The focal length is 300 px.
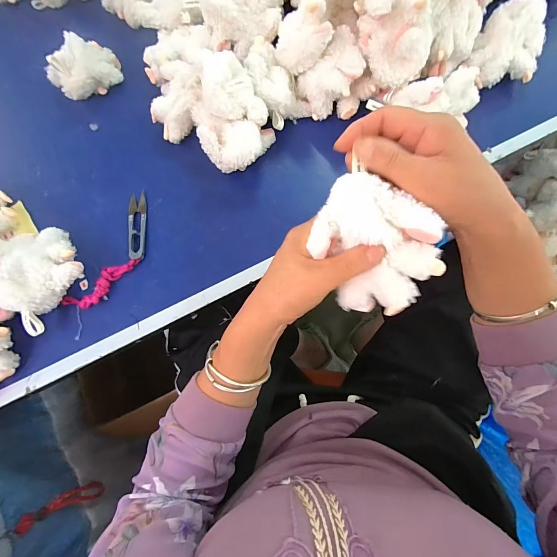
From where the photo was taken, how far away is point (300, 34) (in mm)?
380

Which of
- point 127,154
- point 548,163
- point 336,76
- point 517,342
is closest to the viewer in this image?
point 517,342

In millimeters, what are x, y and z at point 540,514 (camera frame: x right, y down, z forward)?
(212, 191, 243)

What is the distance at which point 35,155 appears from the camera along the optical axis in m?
0.468

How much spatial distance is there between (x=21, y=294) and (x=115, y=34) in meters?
0.487

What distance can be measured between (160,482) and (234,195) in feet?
1.138

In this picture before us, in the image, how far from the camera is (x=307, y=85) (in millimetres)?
422

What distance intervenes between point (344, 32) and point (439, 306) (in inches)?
15.75

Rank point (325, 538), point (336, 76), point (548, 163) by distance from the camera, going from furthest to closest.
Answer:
1. point (548, 163)
2. point (336, 76)
3. point (325, 538)

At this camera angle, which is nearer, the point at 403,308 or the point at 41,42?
the point at 403,308

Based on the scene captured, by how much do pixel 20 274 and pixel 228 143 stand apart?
28.9cm

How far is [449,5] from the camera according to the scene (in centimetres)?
39.8

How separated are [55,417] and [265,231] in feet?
1.584

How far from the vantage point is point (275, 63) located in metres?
0.422

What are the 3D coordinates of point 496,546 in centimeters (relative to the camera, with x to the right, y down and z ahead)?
(15.0, 18.5, 20.7)

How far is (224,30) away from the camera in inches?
17.65

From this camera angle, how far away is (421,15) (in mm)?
336

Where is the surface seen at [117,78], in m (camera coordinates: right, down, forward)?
(-0.257, -0.319, 0.479)

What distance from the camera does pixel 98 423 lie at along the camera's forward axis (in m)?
0.605

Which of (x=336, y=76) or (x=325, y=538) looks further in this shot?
(x=336, y=76)

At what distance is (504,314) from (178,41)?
1.803 ft

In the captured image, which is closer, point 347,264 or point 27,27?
point 347,264

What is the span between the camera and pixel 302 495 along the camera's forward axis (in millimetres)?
236
